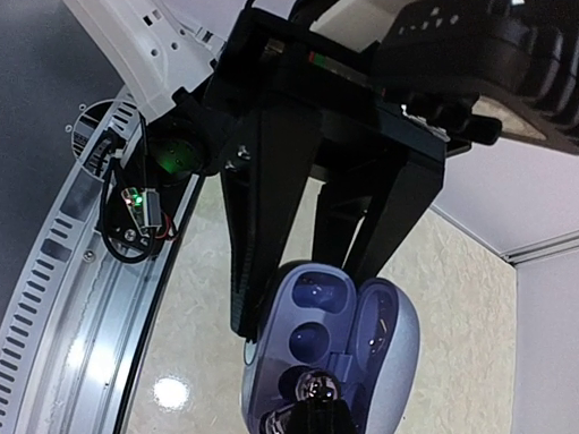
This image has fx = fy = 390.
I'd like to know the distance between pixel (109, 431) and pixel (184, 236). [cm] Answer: around 21.2 cm
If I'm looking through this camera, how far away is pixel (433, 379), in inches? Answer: around 20.8 in
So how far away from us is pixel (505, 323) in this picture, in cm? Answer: around 68.5 cm
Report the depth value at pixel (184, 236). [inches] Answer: around 15.7 in
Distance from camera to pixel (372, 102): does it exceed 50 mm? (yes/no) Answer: yes
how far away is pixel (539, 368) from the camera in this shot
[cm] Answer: around 63.4 cm
